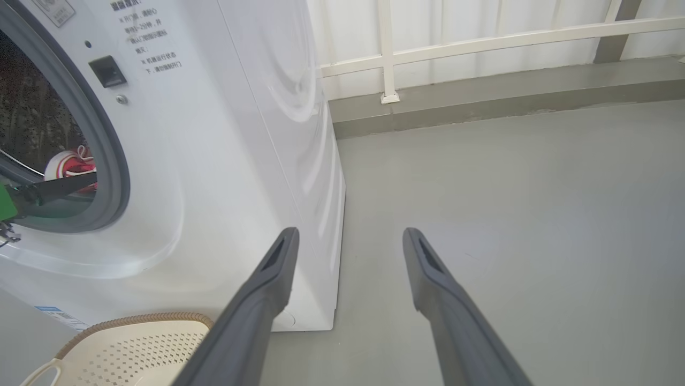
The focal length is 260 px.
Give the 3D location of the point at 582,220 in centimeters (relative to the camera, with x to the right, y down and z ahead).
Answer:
(50.0, 5.3, 53.0)

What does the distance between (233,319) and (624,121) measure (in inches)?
46.36

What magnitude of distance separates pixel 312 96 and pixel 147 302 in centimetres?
42.3

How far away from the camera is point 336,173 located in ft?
2.009

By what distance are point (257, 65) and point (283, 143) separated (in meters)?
0.084

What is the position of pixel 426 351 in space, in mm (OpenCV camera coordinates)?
(131, 243, 404)

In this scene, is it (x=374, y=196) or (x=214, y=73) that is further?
(x=374, y=196)

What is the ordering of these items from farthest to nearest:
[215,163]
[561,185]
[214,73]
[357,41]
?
1. [357,41]
2. [561,185]
3. [215,163]
4. [214,73]

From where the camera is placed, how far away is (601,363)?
1.125 ft

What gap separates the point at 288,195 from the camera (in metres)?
0.301

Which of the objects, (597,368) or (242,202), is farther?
(597,368)

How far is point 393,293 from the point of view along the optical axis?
49.1 centimetres

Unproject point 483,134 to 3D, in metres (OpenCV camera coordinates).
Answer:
(0.471, -0.200, 0.866)

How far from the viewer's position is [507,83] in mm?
960

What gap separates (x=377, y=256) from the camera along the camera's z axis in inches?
22.14

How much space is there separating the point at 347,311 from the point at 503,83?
99.4cm

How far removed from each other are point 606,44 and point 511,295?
43.06 inches

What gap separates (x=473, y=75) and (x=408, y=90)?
0.263 metres

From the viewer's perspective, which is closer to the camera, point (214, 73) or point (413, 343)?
point (214, 73)

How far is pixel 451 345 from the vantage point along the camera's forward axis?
0.061 meters

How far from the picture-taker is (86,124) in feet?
0.737

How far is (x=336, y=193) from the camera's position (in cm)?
59.0

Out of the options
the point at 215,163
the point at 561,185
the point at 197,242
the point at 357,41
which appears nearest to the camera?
the point at 215,163
